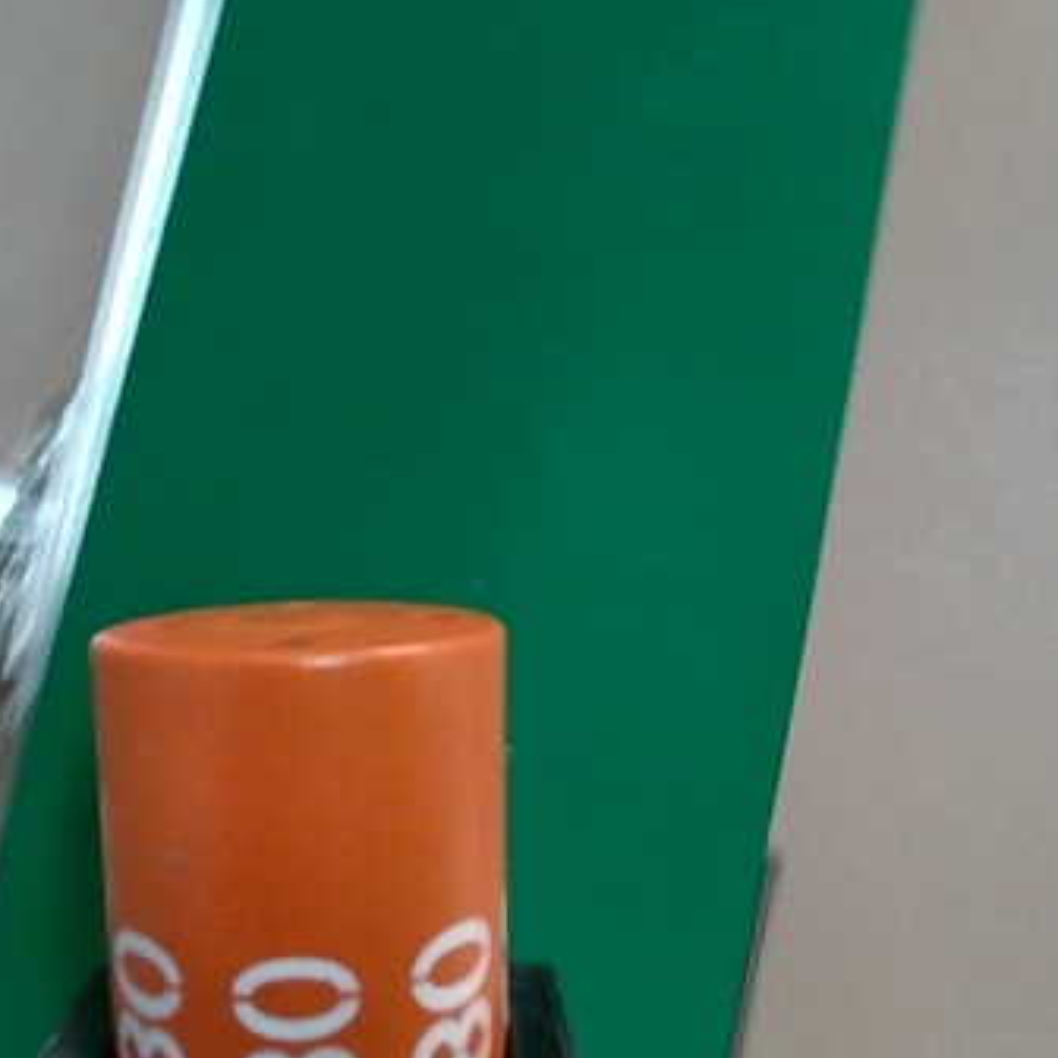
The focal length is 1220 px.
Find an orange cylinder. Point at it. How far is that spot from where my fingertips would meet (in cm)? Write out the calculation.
Where the fingertips would meet: at (323, 1029), depth: about 16.4 cm
Orange cylinder: at (303, 750), depth: about 11.1 cm
Forward = object depth - fingertip depth = 11.1 - 16.4 = -5.3 cm
Right of the fingertips: about 0.2 cm
Down from the fingertips: about -4.6 cm
Distance = sqrt(forward^2 + right^2 + down^2) = sqrt((-5.3)^2 + 0.2^2 + (-4.6)^2) = 7.0 cm
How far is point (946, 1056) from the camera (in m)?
0.368
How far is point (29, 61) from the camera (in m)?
0.260
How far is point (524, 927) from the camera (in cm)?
22.4
